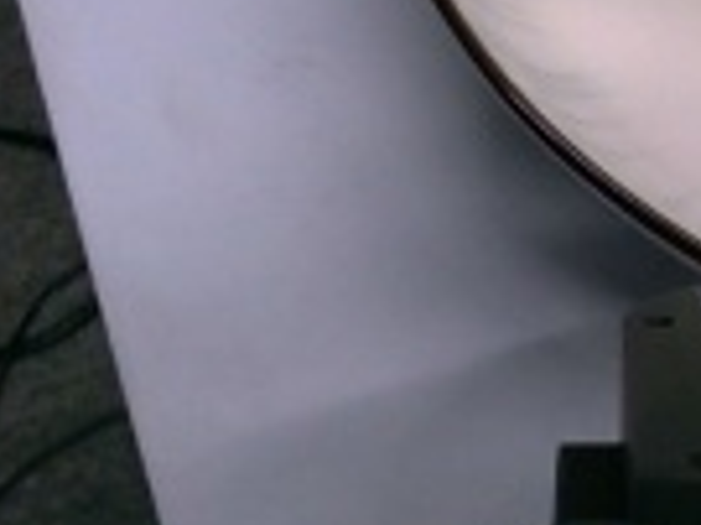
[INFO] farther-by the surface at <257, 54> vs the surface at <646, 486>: 9.6 centimeters
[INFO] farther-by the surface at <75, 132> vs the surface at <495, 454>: 2.8 centimeters
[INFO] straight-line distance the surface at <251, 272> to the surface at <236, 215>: 0.9 centimeters
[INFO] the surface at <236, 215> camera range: 15.7 centimeters
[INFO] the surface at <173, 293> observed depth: 15.2 centimeters
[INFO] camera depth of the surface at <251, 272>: 15.3 centimeters
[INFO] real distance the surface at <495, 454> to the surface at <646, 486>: 6.4 centimeters
